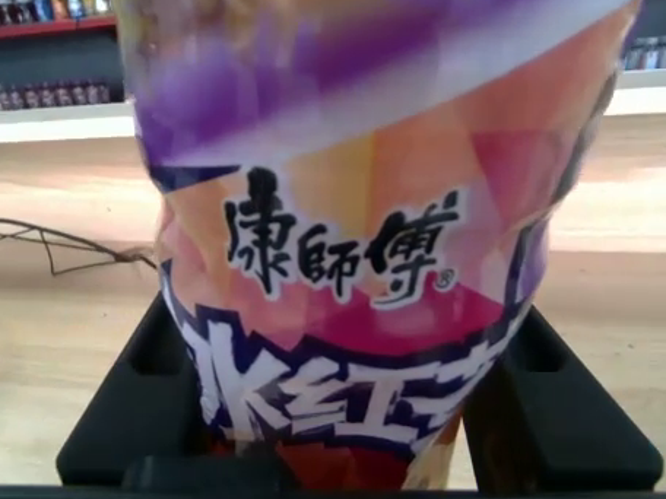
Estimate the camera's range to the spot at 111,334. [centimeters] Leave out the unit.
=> 41.0
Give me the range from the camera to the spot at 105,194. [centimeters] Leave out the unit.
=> 58.1
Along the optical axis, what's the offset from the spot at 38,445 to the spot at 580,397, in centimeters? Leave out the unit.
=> -21.9
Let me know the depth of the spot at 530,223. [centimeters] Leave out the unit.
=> 6.4
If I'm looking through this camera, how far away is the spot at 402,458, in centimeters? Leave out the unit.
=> 7.9
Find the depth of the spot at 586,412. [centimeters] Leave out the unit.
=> 7.4
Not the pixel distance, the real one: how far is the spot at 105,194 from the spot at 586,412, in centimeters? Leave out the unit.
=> 61.0
